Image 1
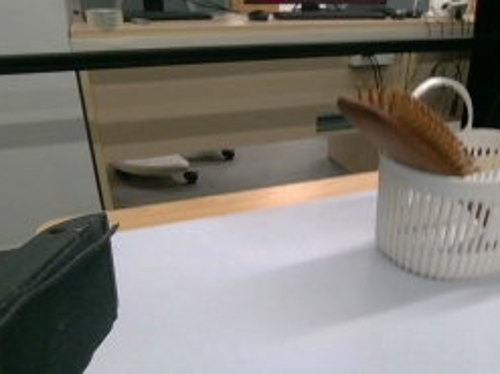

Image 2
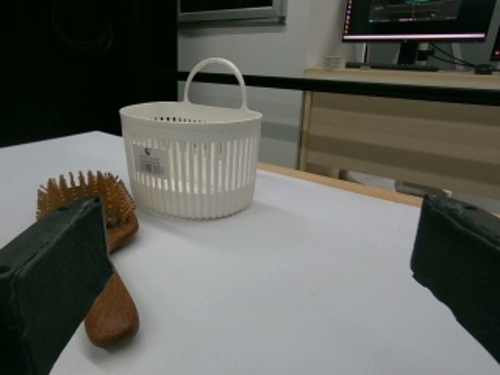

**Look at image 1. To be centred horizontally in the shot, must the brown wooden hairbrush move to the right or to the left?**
Left.

